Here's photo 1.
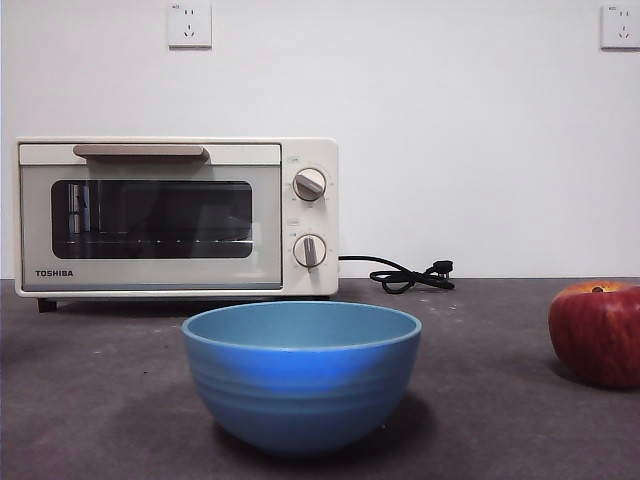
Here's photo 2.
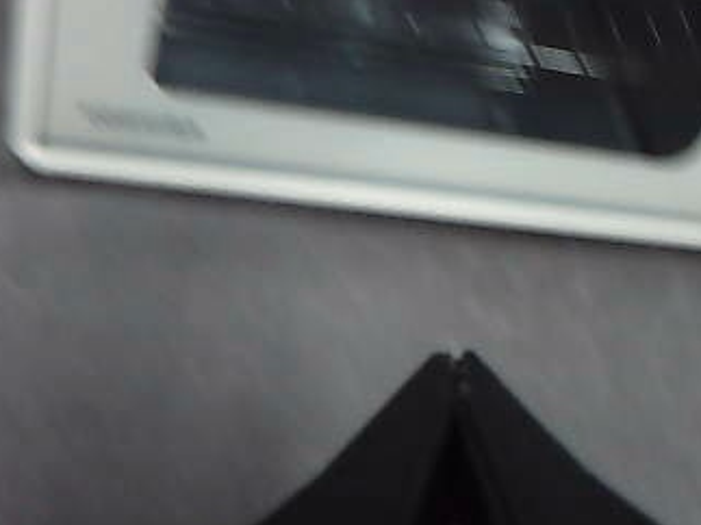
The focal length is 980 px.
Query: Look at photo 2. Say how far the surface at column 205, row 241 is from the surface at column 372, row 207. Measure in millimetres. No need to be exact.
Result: 70 mm
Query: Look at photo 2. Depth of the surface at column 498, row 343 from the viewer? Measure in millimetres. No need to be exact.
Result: 417 mm
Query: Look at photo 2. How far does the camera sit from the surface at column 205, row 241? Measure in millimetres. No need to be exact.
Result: 413 mm
